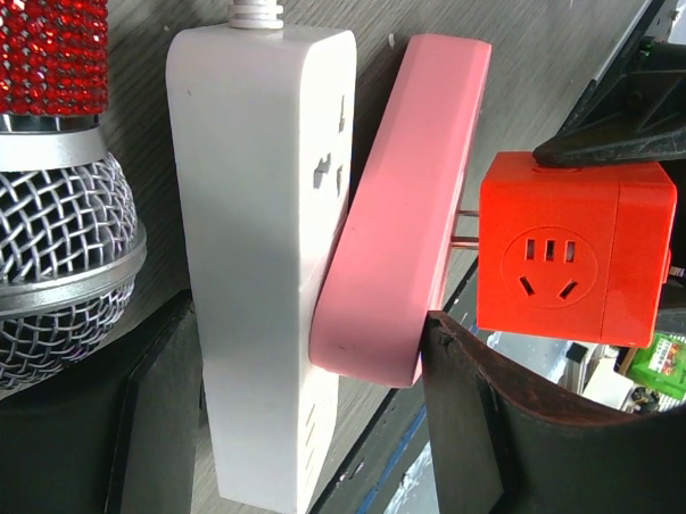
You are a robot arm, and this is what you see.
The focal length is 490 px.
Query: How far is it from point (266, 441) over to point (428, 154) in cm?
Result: ~10.3 centimetres.
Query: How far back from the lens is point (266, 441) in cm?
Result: ~15.2 centimetres.
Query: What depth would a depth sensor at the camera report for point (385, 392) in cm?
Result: ~31.2 centimetres.
